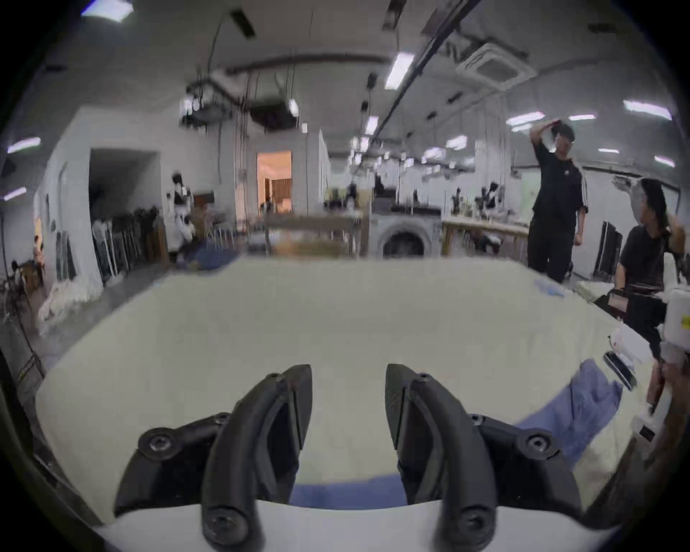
Between the spot at pixel (317, 174) and the spot at pixel (431, 209), the one closer to the camera is the spot at pixel (431, 209).
From the spot at pixel (363, 449) to the spot at pixel (293, 147) it is 6.8 m.
The camera is separated from the spot at pixel (241, 145) by 4.8 m.
